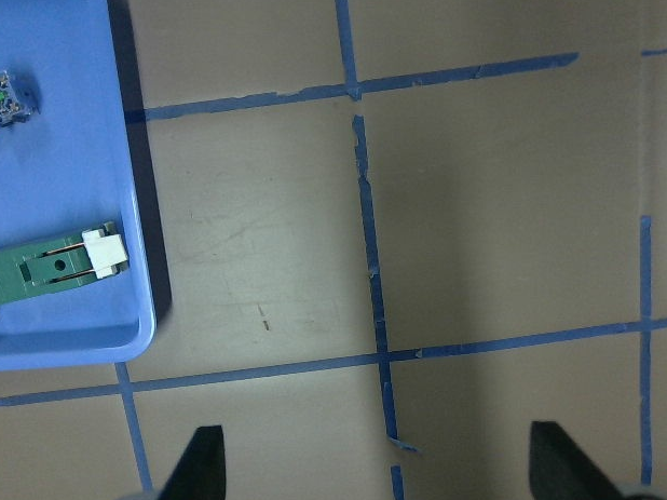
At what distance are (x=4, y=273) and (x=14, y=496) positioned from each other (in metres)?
0.240

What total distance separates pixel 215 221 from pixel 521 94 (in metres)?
0.277

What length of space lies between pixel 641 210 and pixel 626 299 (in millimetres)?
81

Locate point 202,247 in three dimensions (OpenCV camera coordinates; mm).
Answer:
(-114, -2, 434)

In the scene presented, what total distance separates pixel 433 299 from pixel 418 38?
0.720ft

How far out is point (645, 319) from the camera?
449mm

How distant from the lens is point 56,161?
1.370ft

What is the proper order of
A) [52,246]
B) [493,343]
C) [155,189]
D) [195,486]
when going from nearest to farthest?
[195,486]
[52,246]
[155,189]
[493,343]

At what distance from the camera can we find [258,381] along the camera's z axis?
0.460 m

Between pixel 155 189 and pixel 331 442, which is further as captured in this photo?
pixel 331 442

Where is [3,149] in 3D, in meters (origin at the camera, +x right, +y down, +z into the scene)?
(-0.275, -0.084, 0.416)

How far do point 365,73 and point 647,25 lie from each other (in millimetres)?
230

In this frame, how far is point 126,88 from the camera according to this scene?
407 millimetres

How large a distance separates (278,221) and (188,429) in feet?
0.709

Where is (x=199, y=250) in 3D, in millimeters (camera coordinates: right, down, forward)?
(-117, 0, 435)

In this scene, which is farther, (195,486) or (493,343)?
(493,343)

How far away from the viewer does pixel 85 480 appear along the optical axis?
1.574ft

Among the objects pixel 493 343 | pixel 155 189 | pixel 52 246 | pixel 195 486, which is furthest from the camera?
pixel 493 343

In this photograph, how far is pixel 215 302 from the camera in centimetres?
44.4

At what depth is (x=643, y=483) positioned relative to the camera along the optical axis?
1.583 ft

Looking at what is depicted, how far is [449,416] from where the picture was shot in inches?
18.41

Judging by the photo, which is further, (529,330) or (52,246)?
(529,330)

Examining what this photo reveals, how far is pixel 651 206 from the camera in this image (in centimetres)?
42.8
